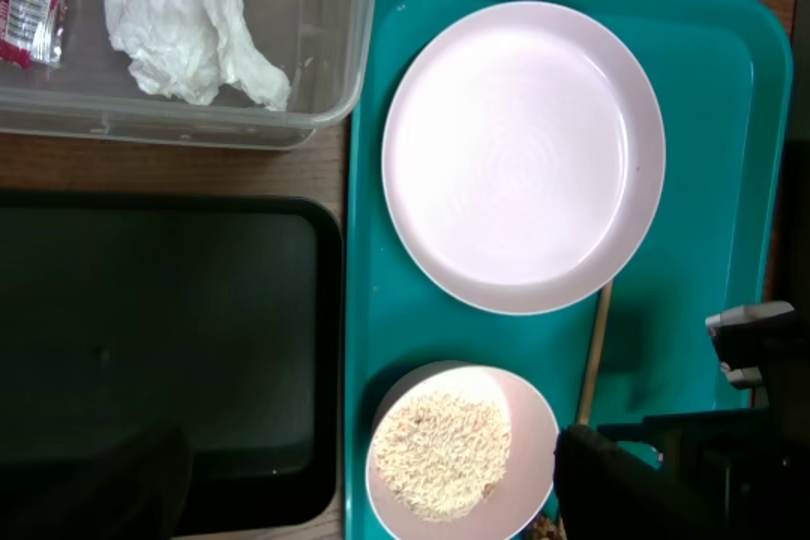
Q: If someone blew on the red wrapper from the side facing away from the middle of the photo, which way would it drift in the image, right or left?
A: right
Q: Viewed in portrait after a clockwise quarter-turn, does the teal tray at (708, 45) lie toward the top or bottom?
A: bottom
